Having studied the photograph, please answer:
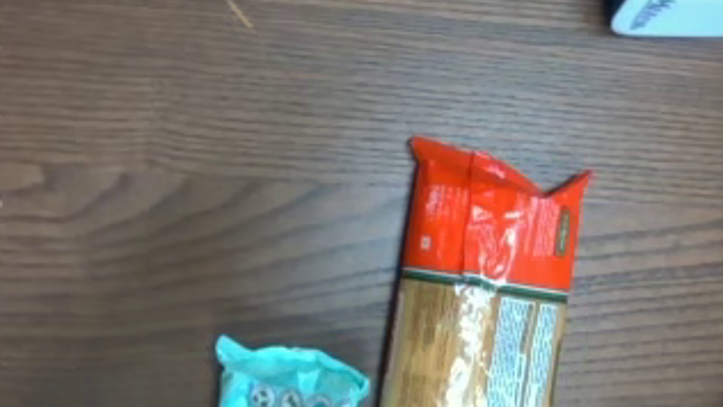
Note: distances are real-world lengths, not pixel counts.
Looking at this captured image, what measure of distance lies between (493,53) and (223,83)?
13.9 cm

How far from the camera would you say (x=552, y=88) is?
39.3 cm

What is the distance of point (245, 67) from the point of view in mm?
388

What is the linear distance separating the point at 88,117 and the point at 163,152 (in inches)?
1.53

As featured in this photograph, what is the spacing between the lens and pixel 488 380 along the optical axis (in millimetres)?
342

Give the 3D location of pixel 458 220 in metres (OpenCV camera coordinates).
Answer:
(0.047, 0.009, 0.352)

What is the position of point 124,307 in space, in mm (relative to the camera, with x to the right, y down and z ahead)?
(-114, 52, 375)

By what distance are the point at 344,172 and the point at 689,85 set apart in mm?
195

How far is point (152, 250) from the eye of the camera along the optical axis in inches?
14.89

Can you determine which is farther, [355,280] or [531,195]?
[355,280]

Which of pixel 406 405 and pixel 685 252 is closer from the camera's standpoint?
pixel 406 405

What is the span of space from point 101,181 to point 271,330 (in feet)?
0.358

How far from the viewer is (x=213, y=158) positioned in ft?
1.258

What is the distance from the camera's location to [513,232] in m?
0.348

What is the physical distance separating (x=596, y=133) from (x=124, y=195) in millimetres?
243

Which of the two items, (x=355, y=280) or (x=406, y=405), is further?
(x=355, y=280)

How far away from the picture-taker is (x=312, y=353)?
0.357 m

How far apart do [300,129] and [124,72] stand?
3.50 inches

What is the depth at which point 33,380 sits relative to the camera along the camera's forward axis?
370 millimetres

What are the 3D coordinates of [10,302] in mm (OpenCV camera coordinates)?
(-167, 49, 373)

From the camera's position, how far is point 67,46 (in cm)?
38.6
